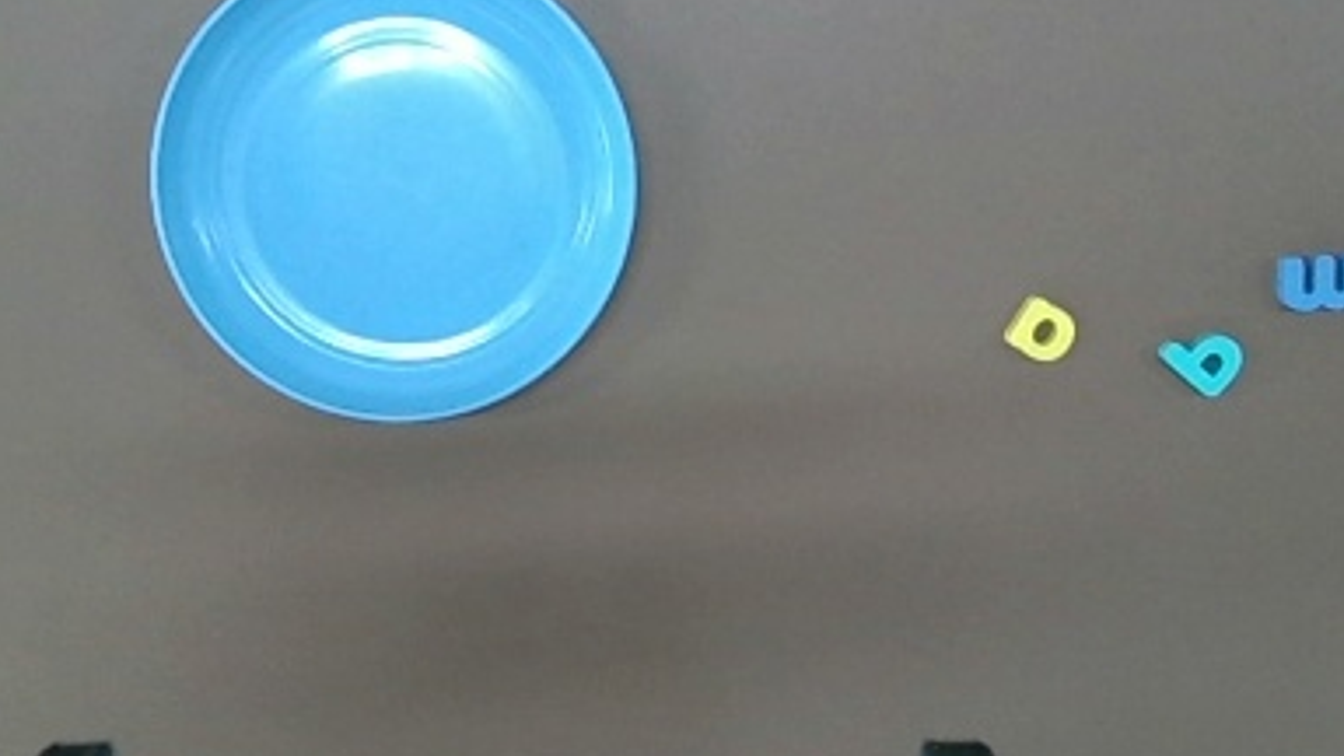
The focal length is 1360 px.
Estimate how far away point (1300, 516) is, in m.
0.597
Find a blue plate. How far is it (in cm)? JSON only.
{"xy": [393, 180], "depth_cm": 57.1}
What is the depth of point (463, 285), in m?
0.575
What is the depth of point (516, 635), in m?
0.601
